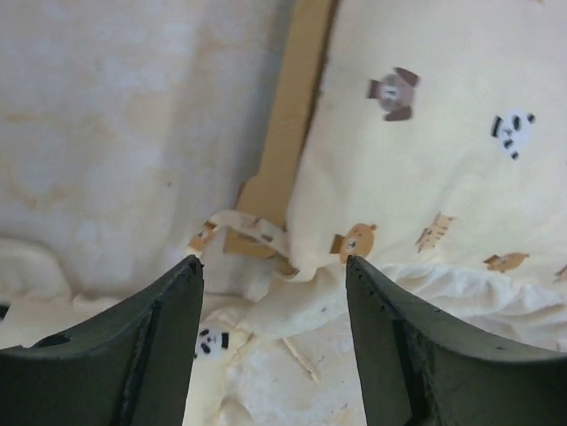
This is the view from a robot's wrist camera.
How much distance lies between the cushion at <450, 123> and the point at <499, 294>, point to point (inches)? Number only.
6.6
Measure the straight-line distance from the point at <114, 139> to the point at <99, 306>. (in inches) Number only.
4.9
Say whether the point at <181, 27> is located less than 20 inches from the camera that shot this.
Yes.
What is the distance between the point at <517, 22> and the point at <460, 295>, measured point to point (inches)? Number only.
7.7
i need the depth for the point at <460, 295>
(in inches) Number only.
12.4
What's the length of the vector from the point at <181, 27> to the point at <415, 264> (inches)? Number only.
10.4
